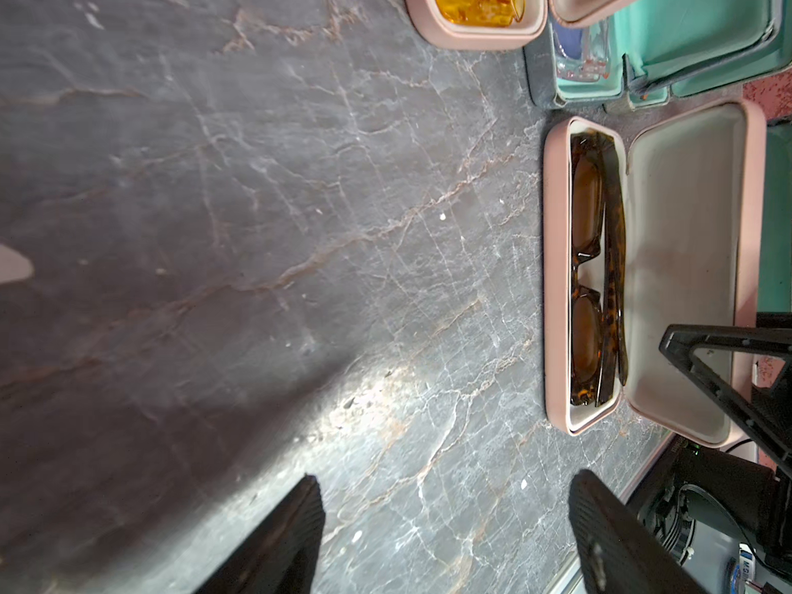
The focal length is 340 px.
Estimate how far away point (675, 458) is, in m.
0.313
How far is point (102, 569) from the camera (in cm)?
9.1
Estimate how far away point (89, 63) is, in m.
0.084
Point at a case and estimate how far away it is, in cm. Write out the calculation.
Location: (691, 166)
Edges: (645, 416), (655, 125)
Size in pixels = √((655 - 645)² + (416 - 125)²) = 291 px
Actual size ≈ 16.9 cm
Depth = focal length · actual size / size in pixels = 340 · 16.9 / 291 = 19.7 cm
